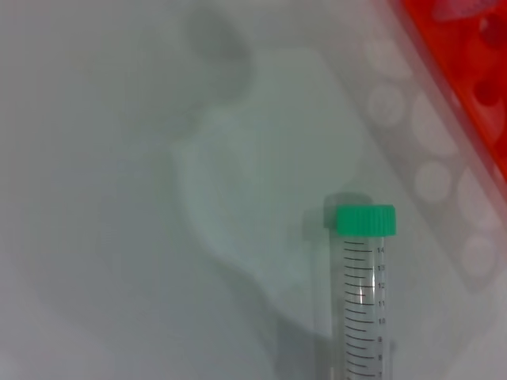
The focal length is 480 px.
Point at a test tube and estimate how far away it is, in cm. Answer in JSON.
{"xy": [365, 225], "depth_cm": 17.2}
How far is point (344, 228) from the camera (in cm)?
17.6
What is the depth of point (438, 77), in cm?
19.8
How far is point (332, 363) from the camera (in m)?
0.19
